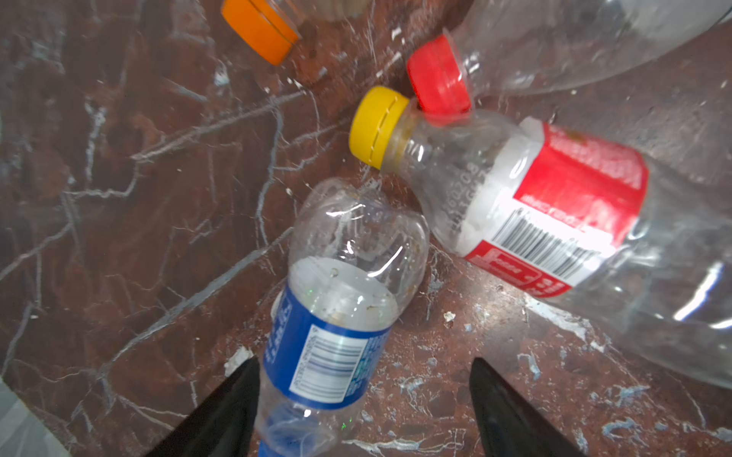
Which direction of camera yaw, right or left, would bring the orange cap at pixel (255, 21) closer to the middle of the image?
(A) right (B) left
B

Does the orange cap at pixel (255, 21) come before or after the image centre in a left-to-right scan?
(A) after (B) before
B

